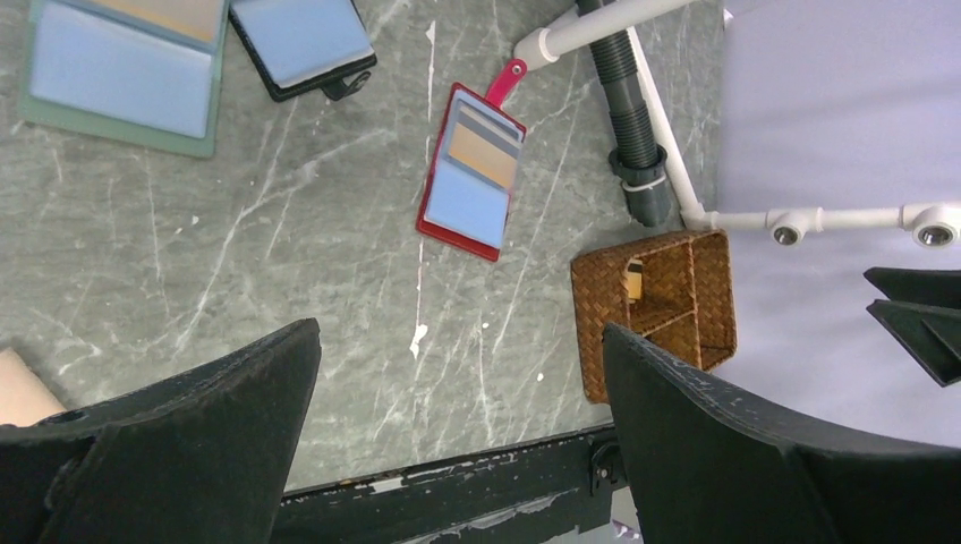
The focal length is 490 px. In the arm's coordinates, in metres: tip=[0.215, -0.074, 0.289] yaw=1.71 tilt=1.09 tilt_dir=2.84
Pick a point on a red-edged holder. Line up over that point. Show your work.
Red-edged holder: at (435, 231)
Where the gripper would land: (233, 308)
Gap right in the picture ≈ 0.175 m
Gap up in the picture ≈ 0.072 m
Picture right, in the arm's axes = (cos(yaw), sin(yaw)) = (cos(1.71), sin(1.71)) = (-0.139, 0.990)
Picture up, in the arm's axes = (-sin(yaw), cos(yaw)) = (-0.990, -0.139)
Move = gap right × picture right + gap up × picture up = 0.175 × (-0.139, 0.990) + 0.072 × (-0.990, -0.139) = (-0.096, 0.163) m
Target = tip + move = (0.215, -0.074) + (-0.096, 0.163) = (0.119, 0.089) m
Distance to move = √((-0.096)² + 0.163²) = 0.189 m
Lined up before the move (within 0.02 m)? 0.189 ≥ 0.02, so no
